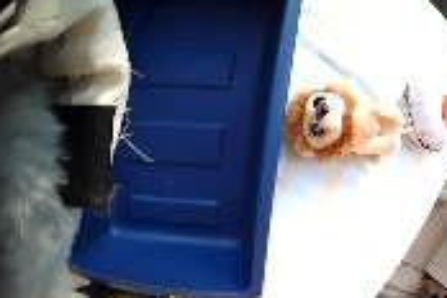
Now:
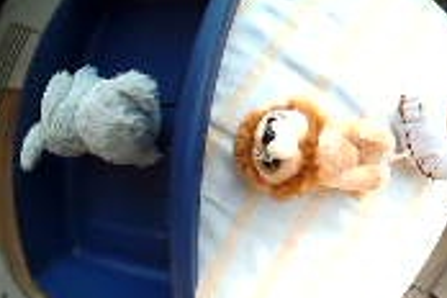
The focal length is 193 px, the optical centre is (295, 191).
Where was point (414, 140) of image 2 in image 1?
[416, 118]
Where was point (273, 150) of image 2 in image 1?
[325, 121]
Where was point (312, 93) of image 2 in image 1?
[342, 80]
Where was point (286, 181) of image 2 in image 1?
[327, 146]
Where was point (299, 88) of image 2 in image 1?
[331, 76]
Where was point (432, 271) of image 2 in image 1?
[425, 247]
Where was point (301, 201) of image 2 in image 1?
[333, 164]
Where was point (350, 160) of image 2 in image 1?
[374, 131]
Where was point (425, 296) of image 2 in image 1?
[418, 273]
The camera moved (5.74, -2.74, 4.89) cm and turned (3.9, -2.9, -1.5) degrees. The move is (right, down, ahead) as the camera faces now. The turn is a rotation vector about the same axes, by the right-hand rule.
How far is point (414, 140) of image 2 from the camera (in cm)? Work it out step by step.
In image 1: (416, 118)
Lens distortion: too large to triangulate
Depth ≈ 18.1 cm
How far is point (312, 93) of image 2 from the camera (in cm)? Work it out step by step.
In image 1: (342, 80)
Lens distortion: too large to triangulate
Depth ≈ 19.5 cm
